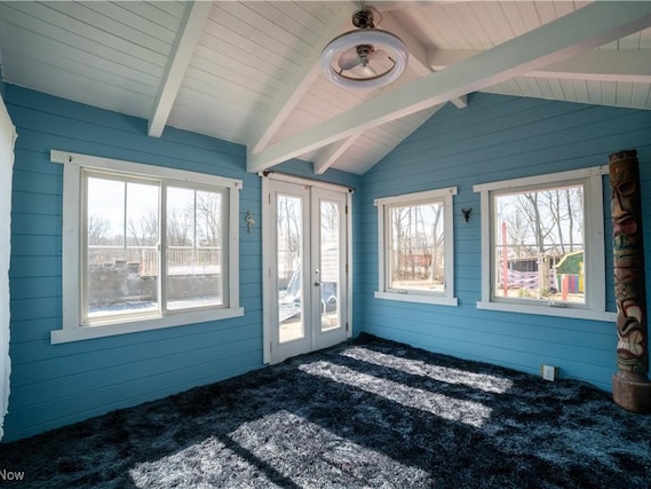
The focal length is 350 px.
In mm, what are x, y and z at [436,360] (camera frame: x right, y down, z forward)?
(1245, 1297, 3913)

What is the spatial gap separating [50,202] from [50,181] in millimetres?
149

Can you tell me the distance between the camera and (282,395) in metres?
3.08

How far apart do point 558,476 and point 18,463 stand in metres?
3.13

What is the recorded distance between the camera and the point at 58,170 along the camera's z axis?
257cm

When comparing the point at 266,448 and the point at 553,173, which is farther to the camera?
the point at 553,173

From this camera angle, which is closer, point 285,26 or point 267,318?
point 285,26

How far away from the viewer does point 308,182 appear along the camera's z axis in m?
4.32

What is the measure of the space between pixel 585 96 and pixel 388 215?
2.40 metres

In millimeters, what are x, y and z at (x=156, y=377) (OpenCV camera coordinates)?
(-1451, 1139, 3005)

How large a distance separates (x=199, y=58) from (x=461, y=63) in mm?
1854

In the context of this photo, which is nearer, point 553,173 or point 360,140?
point 553,173

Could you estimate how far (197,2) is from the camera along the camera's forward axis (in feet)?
6.76

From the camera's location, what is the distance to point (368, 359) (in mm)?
4001

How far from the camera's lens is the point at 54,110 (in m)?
2.57

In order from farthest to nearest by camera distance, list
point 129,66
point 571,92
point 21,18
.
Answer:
point 571,92
point 129,66
point 21,18

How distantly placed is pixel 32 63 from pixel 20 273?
4.58ft

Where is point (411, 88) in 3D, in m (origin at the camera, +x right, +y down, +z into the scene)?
(0.56, -1.02, 2.30)

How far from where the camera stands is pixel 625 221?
270cm

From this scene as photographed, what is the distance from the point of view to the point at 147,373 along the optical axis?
2.95m

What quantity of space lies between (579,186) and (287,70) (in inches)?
111

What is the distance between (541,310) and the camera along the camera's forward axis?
3.32 m

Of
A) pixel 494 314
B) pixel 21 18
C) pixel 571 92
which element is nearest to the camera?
pixel 21 18
